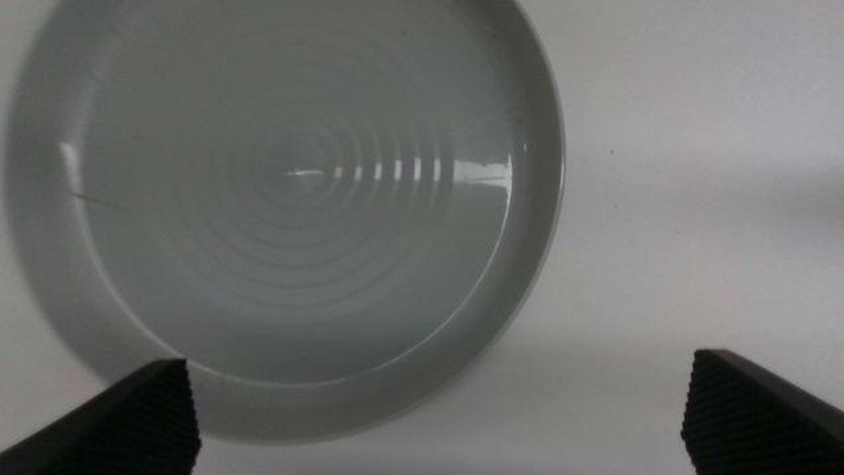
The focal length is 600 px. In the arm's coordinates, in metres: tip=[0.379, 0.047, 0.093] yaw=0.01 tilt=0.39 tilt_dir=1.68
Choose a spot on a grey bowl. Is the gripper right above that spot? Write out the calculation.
Grey bowl: at (285, 210)
Where the gripper would land: (451, 337)
Offset right in the image ≈ -0.059 m
Offset up in the image ≈ 0.043 m
Image right, in the arm's axes = (cos(yaw), sin(yaw)) = (cos(0.01), sin(0.01)) = (1.000, 0.010)
Image up, in the arm's axes = (-sin(yaw), cos(yaw)) = (-0.010, 1.000)
Move = offset right × image right + offset up × image up = -0.059 × (1.000, 0.010) + 0.043 × (-0.010, 1.000) = (-0.059, 0.042) m
Target = tip + move = (0.379, 0.047) + (-0.059, 0.042) = (0.320, 0.089) m
Distance to move = √((-0.059)² + 0.042²) = 0.072 m
Lined up (within 0.02 m)? 0.072 ≥ 0.02, so no
